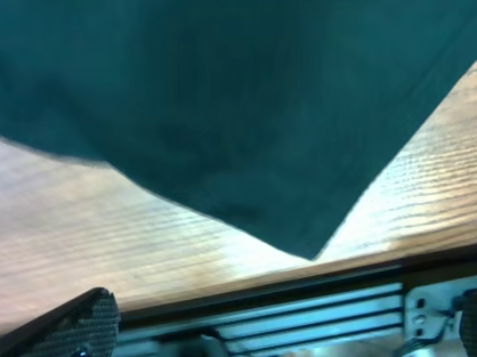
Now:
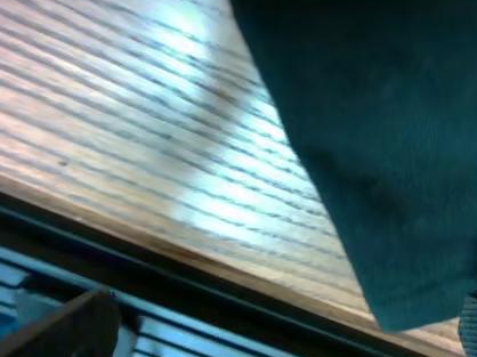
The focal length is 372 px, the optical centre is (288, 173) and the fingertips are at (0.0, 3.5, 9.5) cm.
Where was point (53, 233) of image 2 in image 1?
[154, 315]
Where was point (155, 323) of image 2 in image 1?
[225, 328]
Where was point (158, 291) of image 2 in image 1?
[218, 310]
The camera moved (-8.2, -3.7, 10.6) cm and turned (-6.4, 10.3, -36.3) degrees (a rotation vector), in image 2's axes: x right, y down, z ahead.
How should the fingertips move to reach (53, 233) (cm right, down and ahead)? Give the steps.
Same point in image 1: (154, 315)
Lens distortion: small
Corrected for the turn = (154, 315) rotated by (6.4, -10.3, 36.3) degrees = (28, 148)
Shift in y = 148 - 233 = -85 px
Pixels from centre = 148 - 173 = -25 px
Depth = (focal length * move down - pixels from centre * move ahead) / shift = (372 * (-3.7) - (-25) * 10.6) / (-85) = (-1376.4 - (-265)) / (-85) = -1111.4 / (-85) = 13.1 cm
Right of the camera ~ -8.4 cm
Down from the camera ~ 2.2 cm
From the fingertips = (right, down, depth) - fingertips = (-8.4, 2.2, 13.1) - (0.0, 3.5, 9.5) = (-8.4, -1.3, 3.6) cm
Would closing now pinch that exact spot? no
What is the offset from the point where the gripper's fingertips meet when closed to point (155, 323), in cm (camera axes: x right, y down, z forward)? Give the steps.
Same point in image 1: (225, 328)
Lens distortion: small
Corrected for the turn = (225, 328) rotated by (6.4, -10.3, 36.3) degrees = (89, 203)
Shift in y = 203 - 323 = -120 px
Pixels from centre = 203 - 173 = 30 px
Depth = (focal length * move down - pixels from centre * move ahead) / shift = (372 * (-3.7) - 30 * 10.6) / (-120) = (-1376.4 - 318) / (-120) = -1694.4 / (-120) = 14.1 cm
Right of the camera = (x - centre x) * depth / focal length = (155 - 288) * 14.1 / 372 = -5.0 cm
Down from the camera = (y - centre y) * depth / focal length = (323 - 173) * 14.1 / 372 = 5.7 cm
From the fingertips = (right, down, depth) - fingertips = (-5.0, 5.7, 14.1) - (0.0, 3.5, 9.5) = (-5.0, 2.2, 4.6) cm
Would closing now pinch that exact spot? no
